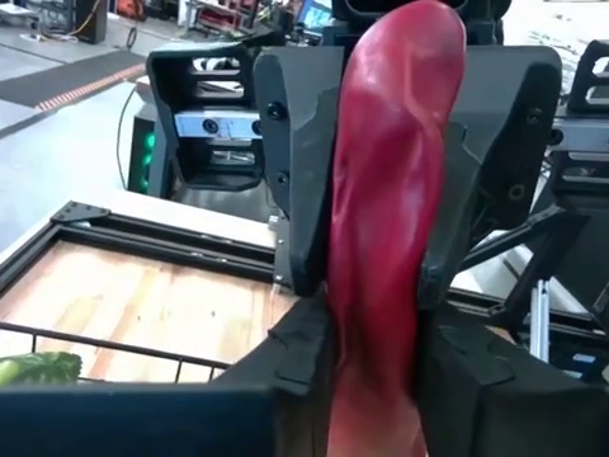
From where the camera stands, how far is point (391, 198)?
0.279 ft

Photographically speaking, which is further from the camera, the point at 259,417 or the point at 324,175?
the point at 324,175

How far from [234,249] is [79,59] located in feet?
14.962

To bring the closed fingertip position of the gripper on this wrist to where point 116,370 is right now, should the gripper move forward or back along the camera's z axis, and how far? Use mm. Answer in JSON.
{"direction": "forward", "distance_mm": 329}

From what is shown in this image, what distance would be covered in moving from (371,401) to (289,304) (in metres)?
0.520

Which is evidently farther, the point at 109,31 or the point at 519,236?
the point at 109,31

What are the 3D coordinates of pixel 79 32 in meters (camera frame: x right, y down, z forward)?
(-2.394, -2.097, 4.590)

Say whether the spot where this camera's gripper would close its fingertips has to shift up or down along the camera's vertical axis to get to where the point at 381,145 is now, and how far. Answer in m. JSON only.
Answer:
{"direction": "up", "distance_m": 0.037}

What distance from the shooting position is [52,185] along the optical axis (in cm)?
232.8

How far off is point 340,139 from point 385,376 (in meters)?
0.053

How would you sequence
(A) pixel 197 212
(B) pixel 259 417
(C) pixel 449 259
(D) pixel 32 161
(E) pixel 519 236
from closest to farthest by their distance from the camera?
1. (B) pixel 259 417
2. (C) pixel 449 259
3. (E) pixel 519 236
4. (A) pixel 197 212
5. (D) pixel 32 161

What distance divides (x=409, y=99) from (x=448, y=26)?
19mm

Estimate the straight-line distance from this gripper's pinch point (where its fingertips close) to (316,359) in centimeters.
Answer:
4.5

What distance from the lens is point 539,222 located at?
60.1 centimetres

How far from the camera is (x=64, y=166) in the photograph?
2544 millimetres

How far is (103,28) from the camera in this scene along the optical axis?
4.652 metres

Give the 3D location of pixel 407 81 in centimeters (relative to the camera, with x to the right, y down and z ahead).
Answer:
(2.1, -3.0, 8.2)

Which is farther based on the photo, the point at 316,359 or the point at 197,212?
the point at 197,212

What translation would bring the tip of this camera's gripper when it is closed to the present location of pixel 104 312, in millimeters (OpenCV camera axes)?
(-253, 79, 393)

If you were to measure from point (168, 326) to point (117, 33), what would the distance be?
5394 mm

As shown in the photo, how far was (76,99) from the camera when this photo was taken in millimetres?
3499

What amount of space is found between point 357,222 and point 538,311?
0.684 metres

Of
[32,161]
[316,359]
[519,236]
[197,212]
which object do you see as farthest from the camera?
[32,161]

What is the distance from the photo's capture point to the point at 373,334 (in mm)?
88

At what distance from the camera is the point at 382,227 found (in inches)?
3.38

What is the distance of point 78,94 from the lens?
3569 millimetres

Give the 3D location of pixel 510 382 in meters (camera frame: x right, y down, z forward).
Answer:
(0.030, 0.022, 0.057)
